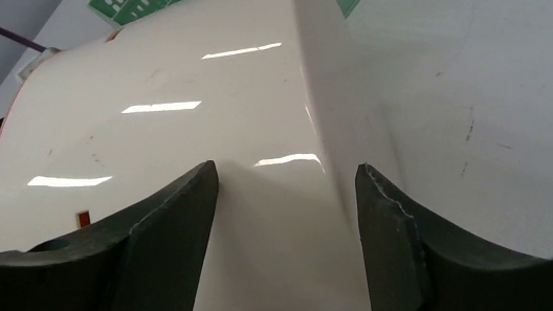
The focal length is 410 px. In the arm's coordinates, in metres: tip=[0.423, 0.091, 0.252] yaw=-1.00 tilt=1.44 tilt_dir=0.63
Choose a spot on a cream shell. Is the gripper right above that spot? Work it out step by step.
Cream shell: at (231, 112)
Where the gripper would land: (286, 174)
Gap right in the picture: about -0.014 m
Gap up in the picture: about 0.019 m
Picture right, in the arm's axes = (cos(yaw), sin(yaw)) = (cos(-1.00), sin(-1.00)) = (0.540, -0.841)
Picture up, in the arm's axes = (-sin(yaw), cos(yaw)) = (0.841, 0.540)
Move = gap right * picture right + gap up * picture up = -0.014 * (0.540, -0.841) + 0.019 * (0.841, 0.540) = (0.008, 0.022) m
New position = tip + move = (0.423, 0.091) + (0.008, 0.022) = (0.431, 0.113) m
Distance to move = sqrt(0.008^2 + 0.022^2) = 0.023 m
Lined up (within 0.02 m)? 0.023 >= 0.02, so no
